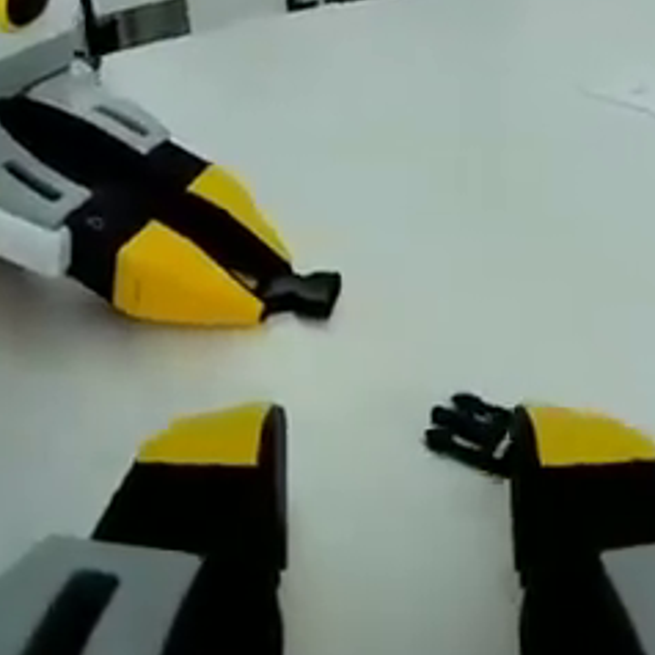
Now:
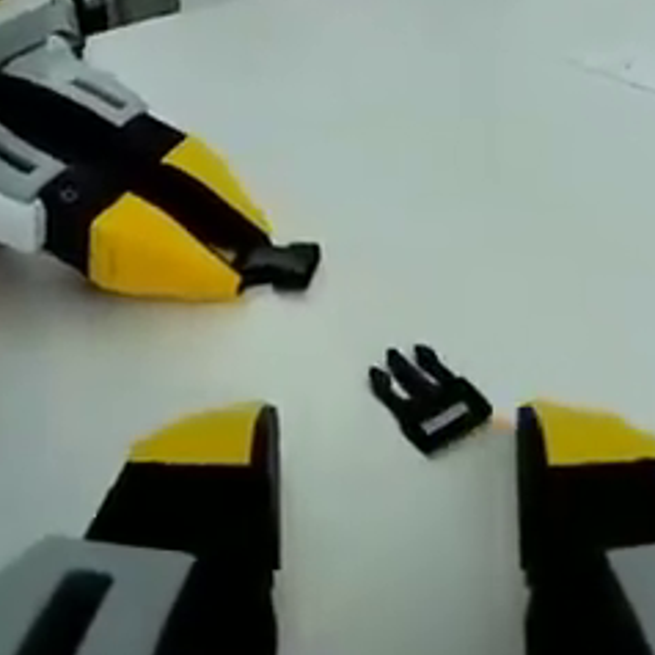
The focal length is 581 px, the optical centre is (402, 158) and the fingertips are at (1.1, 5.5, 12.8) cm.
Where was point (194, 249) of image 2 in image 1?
[217, 276]
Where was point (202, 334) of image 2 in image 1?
[223, 360]
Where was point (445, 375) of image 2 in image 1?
[493, 413]
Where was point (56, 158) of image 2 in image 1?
[81, 184]
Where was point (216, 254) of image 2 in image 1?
[239, 281]
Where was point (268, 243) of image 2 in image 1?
[289, 271]
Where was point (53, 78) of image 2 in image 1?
[77, 104]
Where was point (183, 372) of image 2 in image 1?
[203, 397]
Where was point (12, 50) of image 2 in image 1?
[36, 76]
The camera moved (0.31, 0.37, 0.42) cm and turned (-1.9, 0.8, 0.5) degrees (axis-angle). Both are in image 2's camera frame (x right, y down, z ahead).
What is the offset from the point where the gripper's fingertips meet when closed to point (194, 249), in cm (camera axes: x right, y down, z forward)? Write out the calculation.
Match in image 1: (217, 276)
Lens distortion: too large to triangulate
Depth by eye: about 17.7 cm
Right of the camera: about -6.7 cm
Down from the camera: about 2.9 cm
Offset = (right, down, depth) - fingertips = (-6.7, 2.9, 17.7) - (1.1, 5.5, 12.8) = (-7.8, -2.6, 4.9) cm
Would the fingertips close on that exact spot? no
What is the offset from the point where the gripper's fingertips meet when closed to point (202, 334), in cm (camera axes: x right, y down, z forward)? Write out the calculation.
Match in image 1: (223, 360)
Lens distortion: too large to triangulate
Depth by eye: about 16.7 cm
Right of the camera: about -6.2 cm
Down from the camera: about 5.5 cm
Offset = (right, down, depth) - fingertips = (-6.2, 5.5, 16.7) - (1.1, 5.5, 12.8) = (-7.3, 0.0, 3.9) cm
Would the fingertips close on that exact spot? no
